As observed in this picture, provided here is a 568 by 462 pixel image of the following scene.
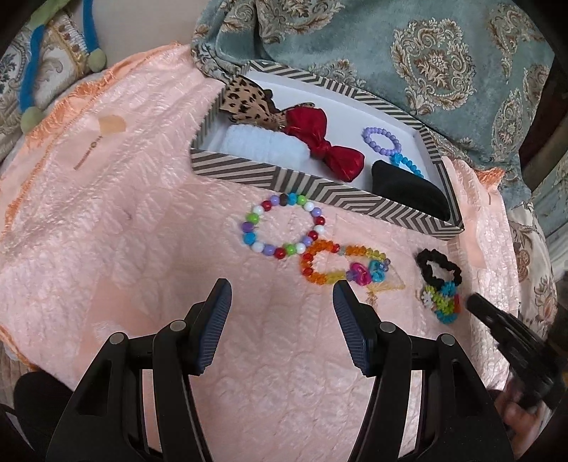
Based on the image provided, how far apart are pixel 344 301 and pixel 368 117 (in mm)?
335

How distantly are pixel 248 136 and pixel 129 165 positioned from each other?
0.114 metres

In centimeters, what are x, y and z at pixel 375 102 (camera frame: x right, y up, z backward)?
(16.0, 22.0, -29.8)

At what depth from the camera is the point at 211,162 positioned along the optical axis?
6.97 inches

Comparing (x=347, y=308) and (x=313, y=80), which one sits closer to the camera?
(x=347, y=308)

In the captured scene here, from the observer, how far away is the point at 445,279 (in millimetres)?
205

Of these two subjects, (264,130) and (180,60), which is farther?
(180,60)

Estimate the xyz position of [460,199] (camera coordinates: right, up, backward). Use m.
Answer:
(0.328, 0.061, -0.297)

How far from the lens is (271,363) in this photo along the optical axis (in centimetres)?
13.4

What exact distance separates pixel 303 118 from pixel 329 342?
0.228 m

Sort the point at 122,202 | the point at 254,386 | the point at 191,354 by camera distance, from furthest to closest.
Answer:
the point at 122,202, the point at 254,386, the point at 191,354

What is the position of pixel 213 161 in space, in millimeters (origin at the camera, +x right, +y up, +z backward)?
(-59, 61, -176)

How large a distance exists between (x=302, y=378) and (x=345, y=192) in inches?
6.22

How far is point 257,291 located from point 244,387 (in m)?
0.073

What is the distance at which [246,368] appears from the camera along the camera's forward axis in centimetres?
12.9

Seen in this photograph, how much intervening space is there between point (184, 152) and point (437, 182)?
34.6cm

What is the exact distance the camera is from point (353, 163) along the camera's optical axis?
0.223 m

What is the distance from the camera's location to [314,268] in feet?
0.580

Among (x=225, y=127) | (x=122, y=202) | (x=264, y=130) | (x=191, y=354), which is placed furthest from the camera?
(x=225, y=127)

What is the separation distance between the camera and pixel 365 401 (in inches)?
5.11

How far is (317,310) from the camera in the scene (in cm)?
16.1

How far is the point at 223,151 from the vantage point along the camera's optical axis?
0.176 m

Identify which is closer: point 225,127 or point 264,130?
point 264,130
